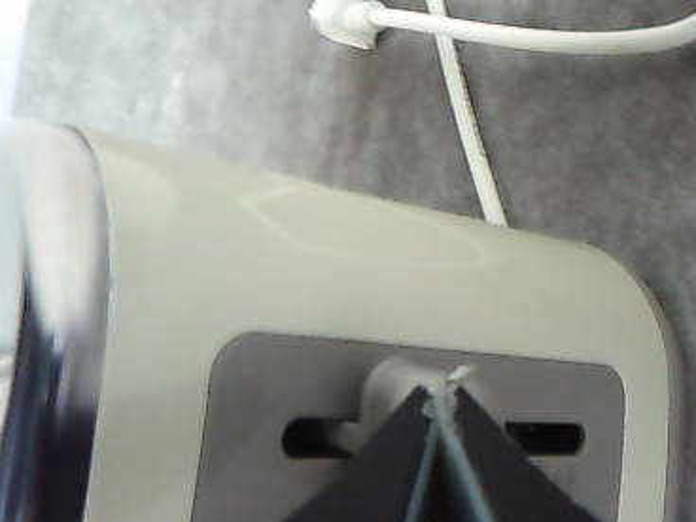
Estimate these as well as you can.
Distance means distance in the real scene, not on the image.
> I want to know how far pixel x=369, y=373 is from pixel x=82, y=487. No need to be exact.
Approximately 5 cm.
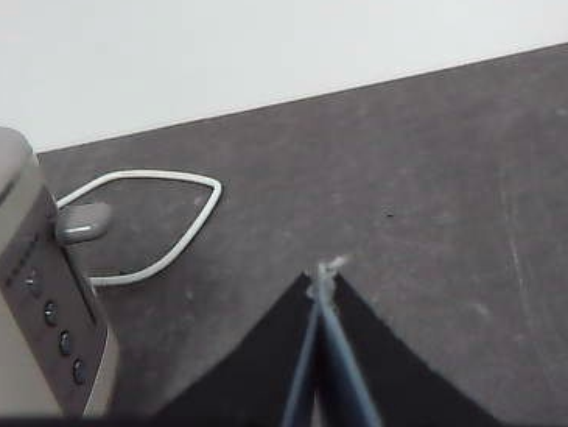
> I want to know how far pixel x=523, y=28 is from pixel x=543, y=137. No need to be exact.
Approximately 21 cm.
